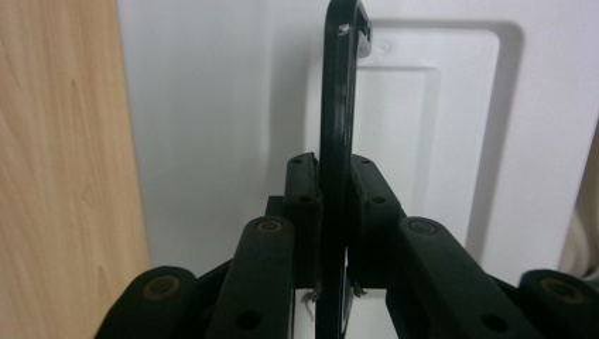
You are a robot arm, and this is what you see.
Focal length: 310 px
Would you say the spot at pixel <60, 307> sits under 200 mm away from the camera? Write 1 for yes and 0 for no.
0

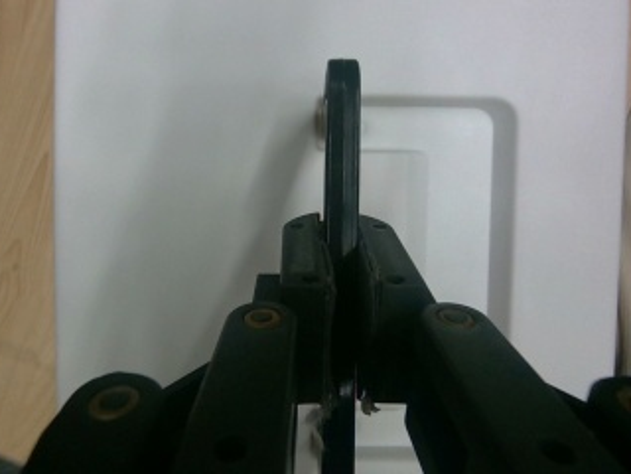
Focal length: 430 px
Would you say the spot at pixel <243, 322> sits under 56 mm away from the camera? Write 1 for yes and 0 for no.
0

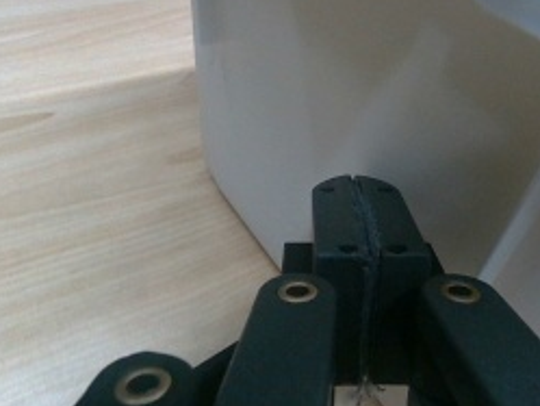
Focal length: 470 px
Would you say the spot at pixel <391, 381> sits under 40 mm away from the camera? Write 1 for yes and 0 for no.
0

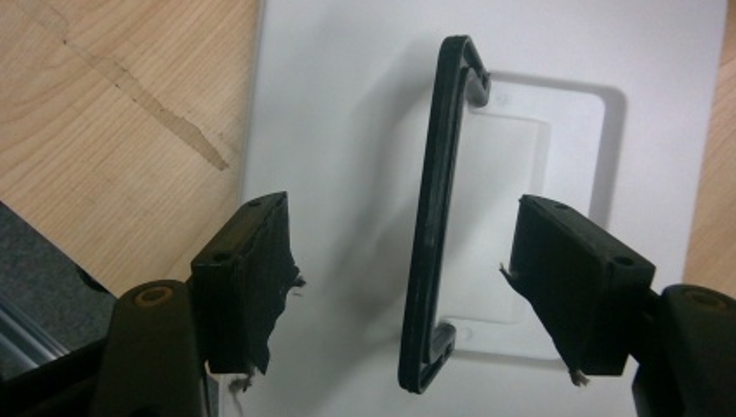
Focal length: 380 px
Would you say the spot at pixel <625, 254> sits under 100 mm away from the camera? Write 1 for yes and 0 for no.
1

